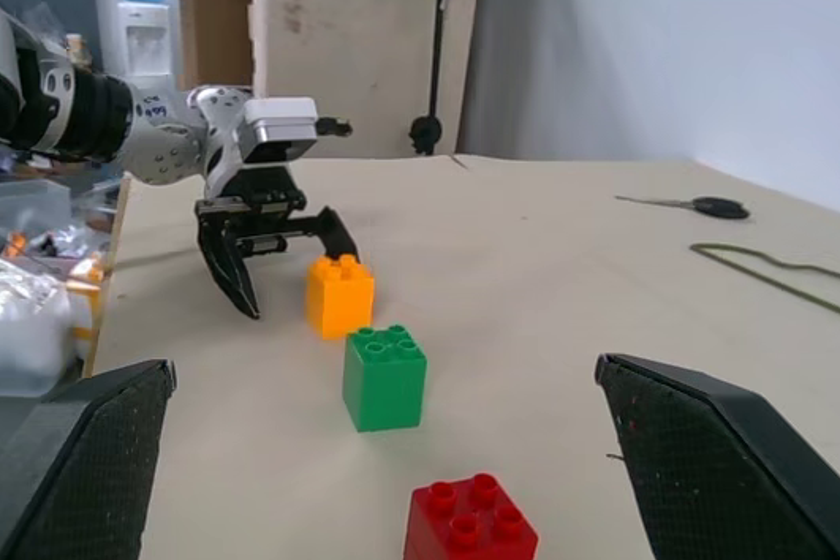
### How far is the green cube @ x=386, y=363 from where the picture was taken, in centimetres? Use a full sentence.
The green cube @ x=386, y=363 has a depth from the camera of 28.2 centimetres.

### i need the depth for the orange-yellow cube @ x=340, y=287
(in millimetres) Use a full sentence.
The orange-yellow cube @ x=340, y=287 has a depth from the camera of 361 millimetres.

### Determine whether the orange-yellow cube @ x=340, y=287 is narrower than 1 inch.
no

